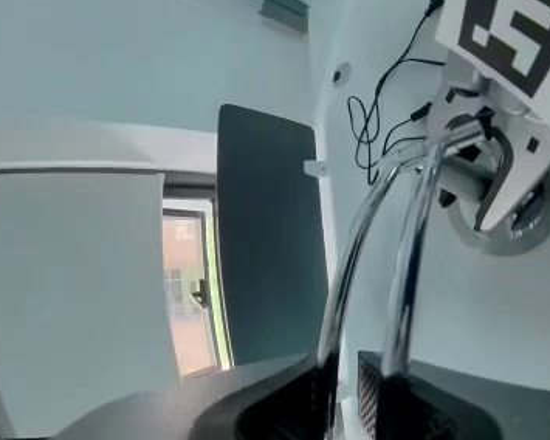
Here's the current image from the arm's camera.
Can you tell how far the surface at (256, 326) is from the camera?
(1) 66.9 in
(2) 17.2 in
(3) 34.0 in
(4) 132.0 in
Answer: 2
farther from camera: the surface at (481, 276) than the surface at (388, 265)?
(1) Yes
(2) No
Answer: 2
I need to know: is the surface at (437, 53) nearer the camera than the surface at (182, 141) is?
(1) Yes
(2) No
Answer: 1
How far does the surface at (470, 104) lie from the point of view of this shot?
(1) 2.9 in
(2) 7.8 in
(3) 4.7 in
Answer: 3
